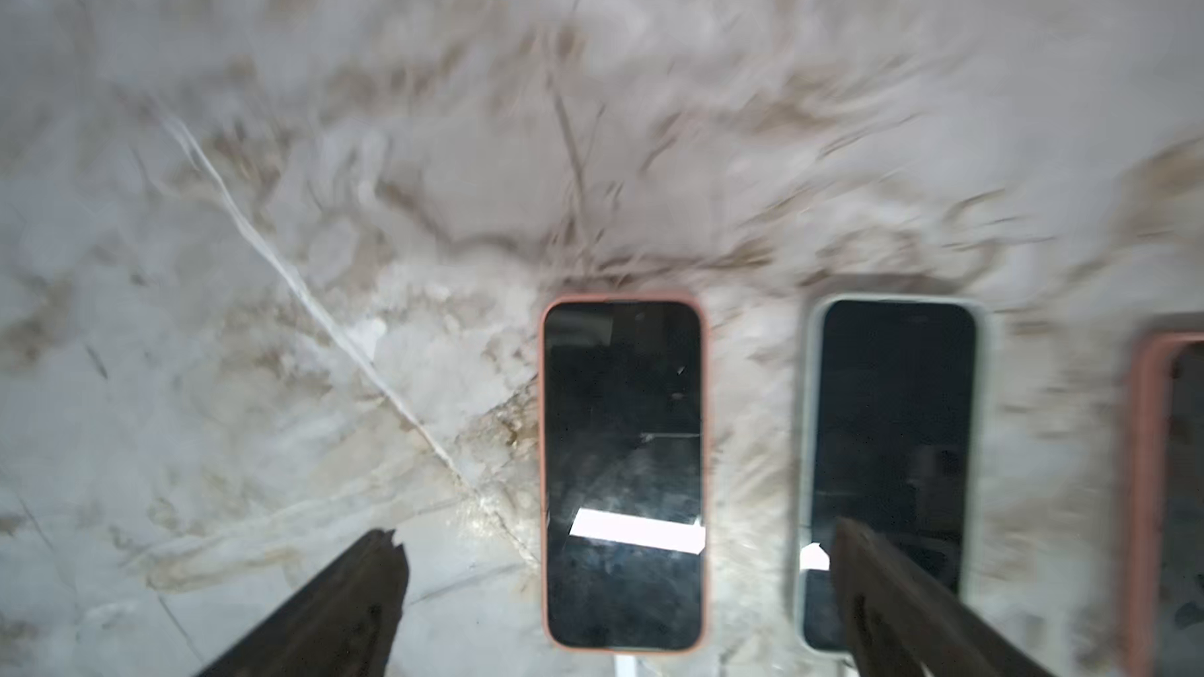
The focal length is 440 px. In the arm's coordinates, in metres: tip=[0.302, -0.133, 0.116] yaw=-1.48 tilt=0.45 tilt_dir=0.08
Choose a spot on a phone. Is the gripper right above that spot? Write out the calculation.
Phone: pixel (622, 348)
Going straight down, the gripper lands at: (616, 416)
Gap right in the image ≈ 0.003 m
Gap up in the image ≈ 0.028 m
Image right, in the arm's axes = (cos(yaw), sin(yaw)) = (cos(-1.48), sin(-1.48)) = (0.091, -0.996)
Image up, in the arm's axes = (-sin(yaw), cos(yaw)) = (0.996, 0.091)
Move = gap right · image right + gap up · image up = 0.003 · (0.091, -0.996) + 0.028 · (0.996, 0.091) = (0.028, 0.000) m
Goal = tip + move = (0.302, -0.133) + (0.028, 0.000) = (0.330, -0.133) m
Distance to move = √(0.028² + 0.000²) = 0.028 m
Lined up (within 0.02 m)? 0.028 ≥ 0.02, so no
